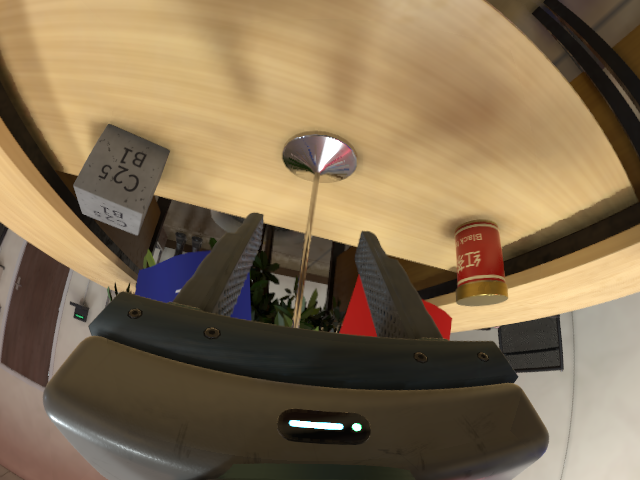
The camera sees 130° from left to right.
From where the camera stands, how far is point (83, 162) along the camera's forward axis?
1.172 ft

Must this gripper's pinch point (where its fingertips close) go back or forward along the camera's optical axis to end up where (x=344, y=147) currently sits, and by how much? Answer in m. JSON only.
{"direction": "forward", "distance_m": 0.084}

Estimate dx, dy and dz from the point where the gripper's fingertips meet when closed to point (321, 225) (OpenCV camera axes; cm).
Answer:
(1.0, -2.3, 28.3)

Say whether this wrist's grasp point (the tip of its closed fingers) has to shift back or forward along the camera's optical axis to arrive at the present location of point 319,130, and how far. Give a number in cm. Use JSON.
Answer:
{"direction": "forward", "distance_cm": 7.4}

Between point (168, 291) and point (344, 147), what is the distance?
230 millimetres

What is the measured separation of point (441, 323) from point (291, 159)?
24.6cm

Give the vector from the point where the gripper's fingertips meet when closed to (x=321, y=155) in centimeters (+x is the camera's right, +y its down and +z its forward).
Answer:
(0.9, -9.0, 9.0)

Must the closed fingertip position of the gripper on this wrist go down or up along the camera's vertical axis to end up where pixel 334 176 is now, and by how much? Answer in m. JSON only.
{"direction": "up", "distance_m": 0.074}

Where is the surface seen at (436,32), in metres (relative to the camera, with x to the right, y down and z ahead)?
(0.088, -0.156, 0.160)

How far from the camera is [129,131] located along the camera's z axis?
0.292 meters

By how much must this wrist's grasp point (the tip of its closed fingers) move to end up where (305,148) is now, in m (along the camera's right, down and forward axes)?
(-0.009, -0.097, 0.087)

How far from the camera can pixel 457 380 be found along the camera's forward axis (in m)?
0.065

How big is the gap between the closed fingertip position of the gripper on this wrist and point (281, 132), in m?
0.145

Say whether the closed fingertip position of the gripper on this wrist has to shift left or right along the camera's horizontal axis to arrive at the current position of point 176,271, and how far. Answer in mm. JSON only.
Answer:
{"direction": "left", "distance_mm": 127}

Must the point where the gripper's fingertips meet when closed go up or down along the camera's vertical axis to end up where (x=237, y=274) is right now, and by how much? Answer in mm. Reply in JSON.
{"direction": "down", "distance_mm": 18}

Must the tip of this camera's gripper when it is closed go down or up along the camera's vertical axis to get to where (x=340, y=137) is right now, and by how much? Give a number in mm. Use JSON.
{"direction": "up", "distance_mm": 107}

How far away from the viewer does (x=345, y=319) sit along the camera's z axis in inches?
10.00

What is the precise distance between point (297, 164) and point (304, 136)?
4.3 cm

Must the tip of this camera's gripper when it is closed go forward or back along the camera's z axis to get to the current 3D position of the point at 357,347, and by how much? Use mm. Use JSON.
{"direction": "back", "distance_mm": 134}

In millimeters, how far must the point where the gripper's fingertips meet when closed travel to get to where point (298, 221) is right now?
282
